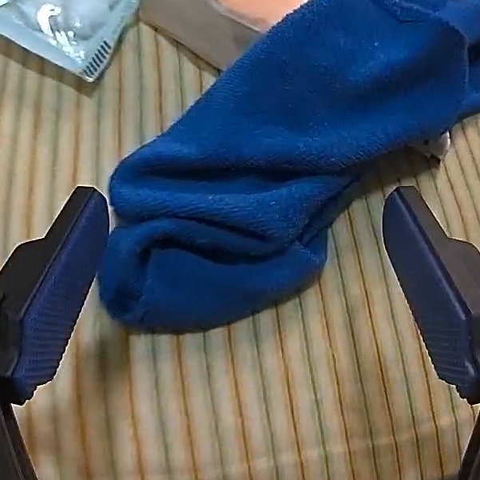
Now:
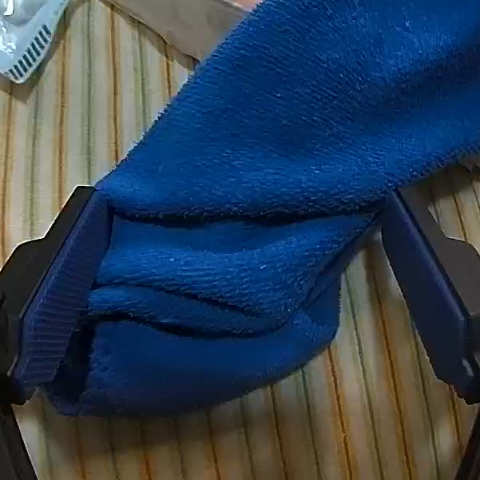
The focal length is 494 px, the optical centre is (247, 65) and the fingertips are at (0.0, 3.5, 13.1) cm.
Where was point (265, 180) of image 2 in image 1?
[274, 145]
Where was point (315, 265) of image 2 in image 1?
[309, 207]
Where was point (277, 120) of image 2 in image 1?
[283, 104]
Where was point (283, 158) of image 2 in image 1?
[287, 130]
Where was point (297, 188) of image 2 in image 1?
[296, 152]
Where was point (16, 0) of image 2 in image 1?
[82, 20]
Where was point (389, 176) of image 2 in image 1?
[361, 147]
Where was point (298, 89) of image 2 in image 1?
[297, 84]
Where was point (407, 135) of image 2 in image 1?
[374, 120]
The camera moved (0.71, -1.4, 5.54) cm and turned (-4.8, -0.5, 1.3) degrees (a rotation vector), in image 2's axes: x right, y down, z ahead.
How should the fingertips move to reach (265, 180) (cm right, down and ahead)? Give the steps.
In image 1: (274, 145)
Lens distortion: small
Without the rotation = (274, 145) rotated by (4.8, 0.5, -1.3) degrees = (279, 102)
Parallax in y = 102 - 180 = -78 px
Pixels from centre = 102 - 65 = 37 px
Depth = (focal length * move down - pixels from centre * move ahead) / parallax = (494 * (-1.4) - 37 * 5.54) / (-78) = (-691.6 - 204.98) / (-78) = -896.58 / (-78) = 11.5 cm
Right of the camera = (x - centre x) * depth / focal length = (265 - 247) * 11.5 / 494 = 0.4 cm
Down from the camera = (y - centre y) * depth / focal length = (180 - 65) * 11.5 / 494 = 2.7 cm
Offset = (right, down, depth) - fingertips = (0.4, 2.7, 11.5) - (0.0, 3.5, 13.1) = (0.4, -0.8, -1.6) cm
Between the fingers? maybe
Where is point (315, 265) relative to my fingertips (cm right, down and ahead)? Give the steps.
In image 1: (309, 207)
Lens distortion: large, but it has little effect on this depth
Without the rotation = (309, 207) rotated by (4.8, 0.5, -1.3) degrees = (315, 162)
Parallax in y = 162 - 265 = -103 px
Pixels from centre = 162 - 65 = 97 px
Depth = (focal length * move down - pixels from centre * move ahead) / parallax = (494 * (-1.4) - 97 * 5.54) / (-103) = (-691.6 - 537.38) / (-103) = -1228.98 / (-103) = 11.9 cm
Right of the camera ≈ 1.8 cm
Down from the camera ≈ 5.2 cm
Offset = (right, down, depth) - fingertips = (1.8, 5.2, 11.9) - (0.0, 3.5, 13.1) = (1.8, 1.7, -1.2) cm
Between the fingers? maybe
